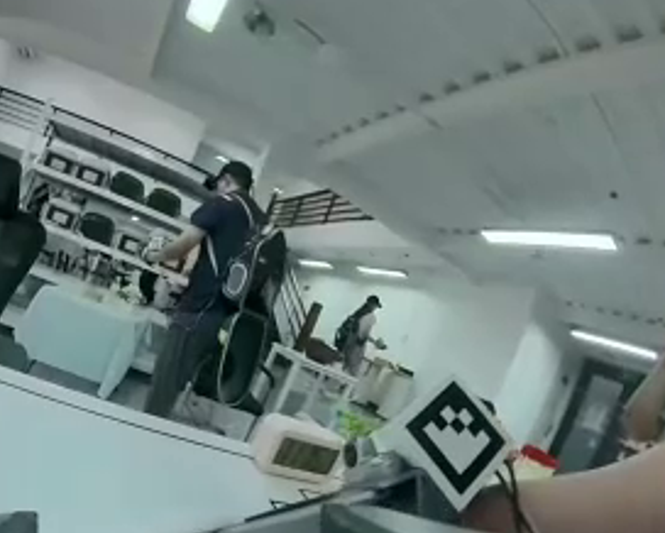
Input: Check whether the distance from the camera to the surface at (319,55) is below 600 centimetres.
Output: yep
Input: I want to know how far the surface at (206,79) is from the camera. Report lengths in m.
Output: 3.237 metres
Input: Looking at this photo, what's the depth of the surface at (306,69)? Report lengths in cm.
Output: 287.2 centimetres
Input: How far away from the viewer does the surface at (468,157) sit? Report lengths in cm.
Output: 334.1 centimetres
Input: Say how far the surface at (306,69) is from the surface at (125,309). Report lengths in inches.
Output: 89.1 inches
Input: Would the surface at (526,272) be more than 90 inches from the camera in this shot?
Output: yep
